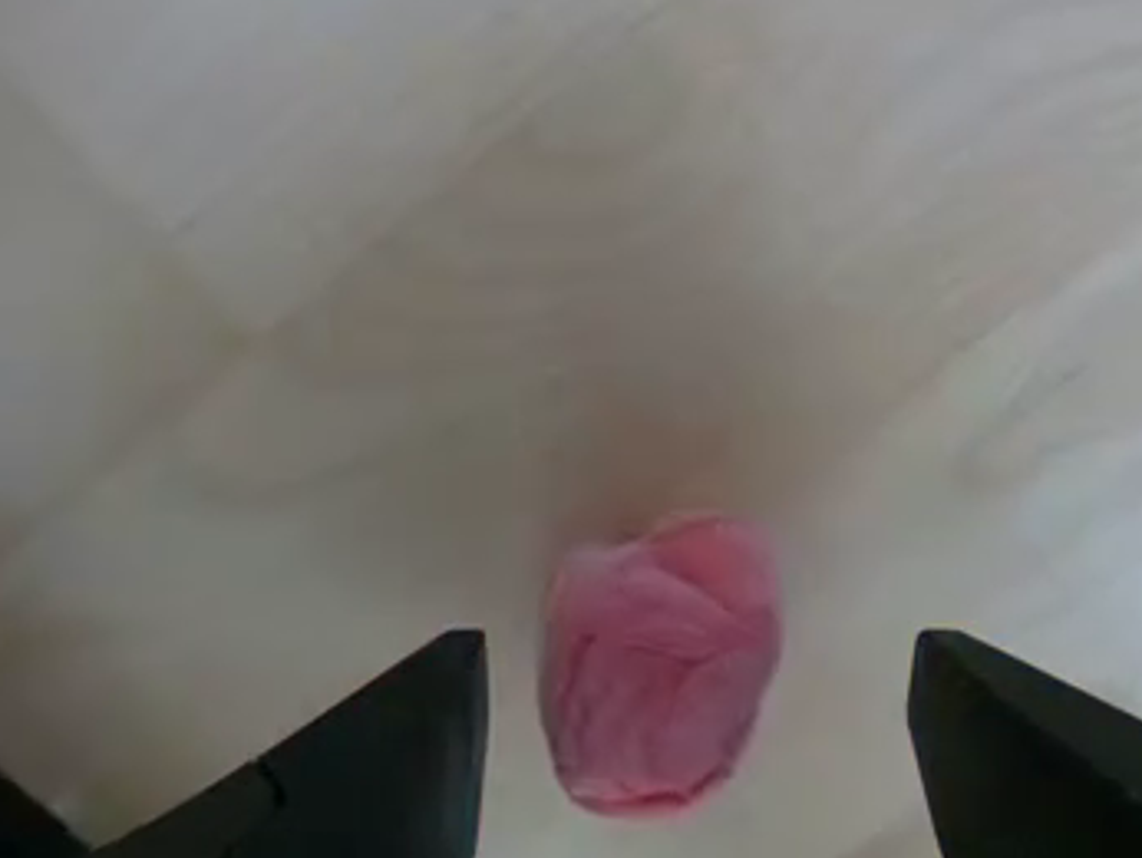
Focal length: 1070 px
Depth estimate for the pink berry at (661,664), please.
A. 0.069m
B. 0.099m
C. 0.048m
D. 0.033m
B
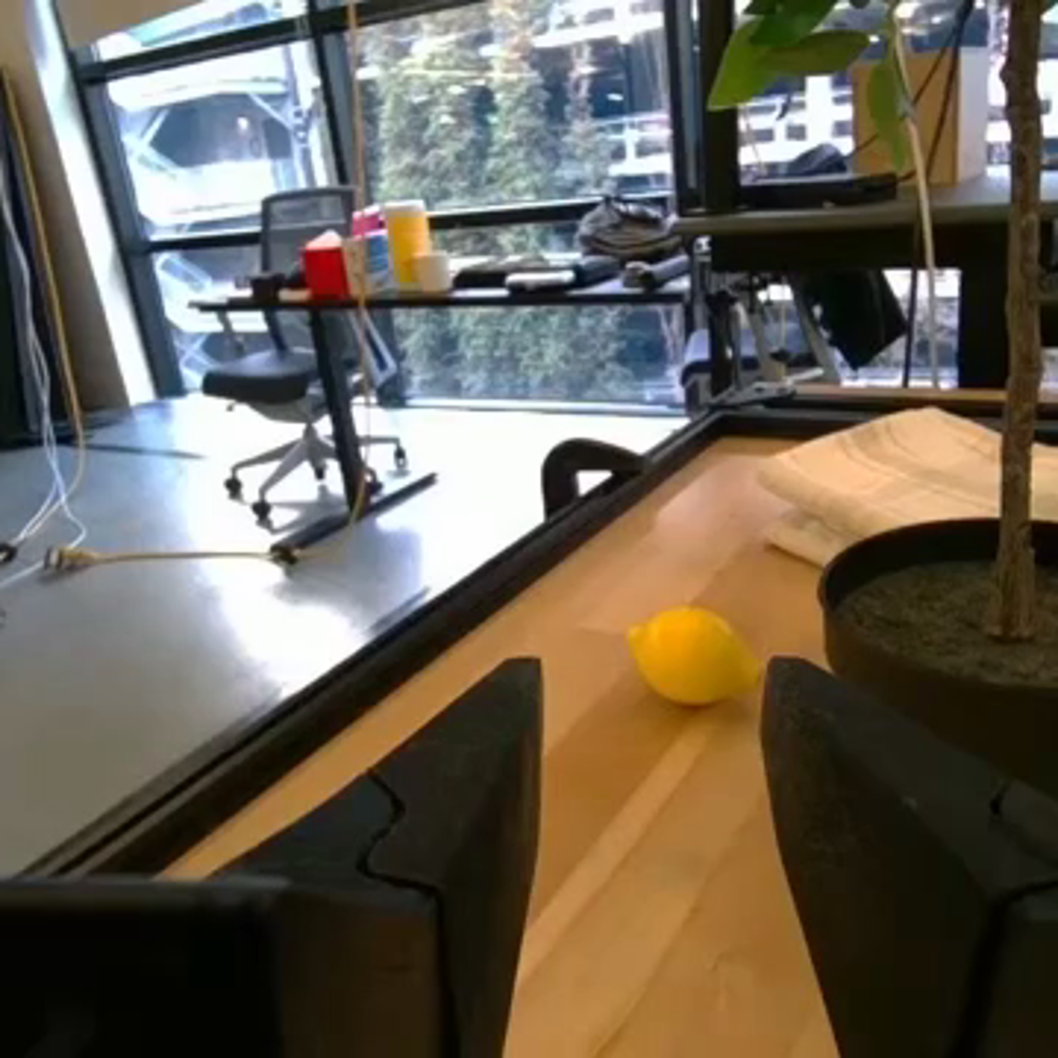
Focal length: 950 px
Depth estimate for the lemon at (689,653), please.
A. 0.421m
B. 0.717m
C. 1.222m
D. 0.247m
A
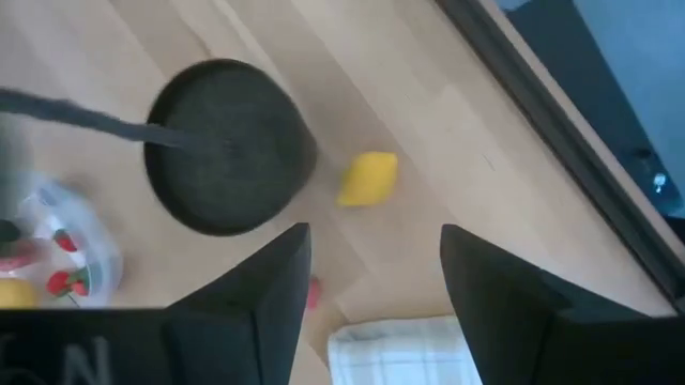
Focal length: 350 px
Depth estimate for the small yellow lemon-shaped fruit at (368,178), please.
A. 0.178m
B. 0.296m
B
